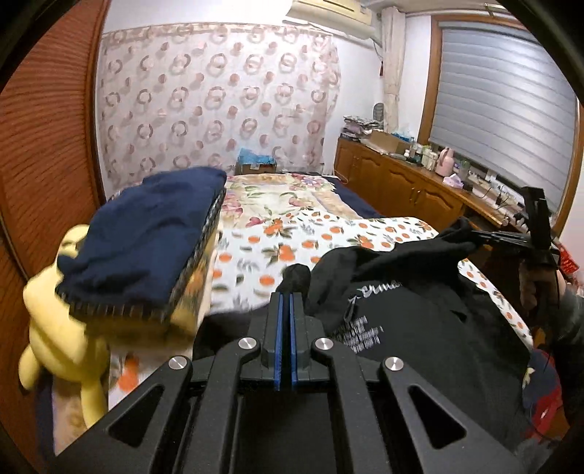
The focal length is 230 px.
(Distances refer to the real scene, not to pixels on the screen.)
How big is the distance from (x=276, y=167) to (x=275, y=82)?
84.2 cm

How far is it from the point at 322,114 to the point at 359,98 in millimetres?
522

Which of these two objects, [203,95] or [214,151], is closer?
[203,95]

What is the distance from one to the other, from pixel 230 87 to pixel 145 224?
6.498 feet

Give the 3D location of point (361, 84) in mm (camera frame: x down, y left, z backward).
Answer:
(-1766, -819, -1923)

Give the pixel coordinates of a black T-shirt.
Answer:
(431, 328)

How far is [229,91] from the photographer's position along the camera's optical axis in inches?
64.54

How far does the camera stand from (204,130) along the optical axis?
5.821 ft

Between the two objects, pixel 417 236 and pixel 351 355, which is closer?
pixel 351 355

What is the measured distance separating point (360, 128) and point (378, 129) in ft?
0.64

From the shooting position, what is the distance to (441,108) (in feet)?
4.66

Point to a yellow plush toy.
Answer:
[62, 328]

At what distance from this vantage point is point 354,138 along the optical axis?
2.07m

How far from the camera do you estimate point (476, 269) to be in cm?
40.0

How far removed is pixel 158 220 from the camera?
24.8cm

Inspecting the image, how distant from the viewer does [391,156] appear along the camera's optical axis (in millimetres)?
1675

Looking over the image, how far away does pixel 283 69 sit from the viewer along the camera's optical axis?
5.380 ft

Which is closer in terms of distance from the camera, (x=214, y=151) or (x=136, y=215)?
(x=136, y=215)

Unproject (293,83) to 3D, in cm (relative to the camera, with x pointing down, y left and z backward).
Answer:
(-153.6, -6.2, -175.3)
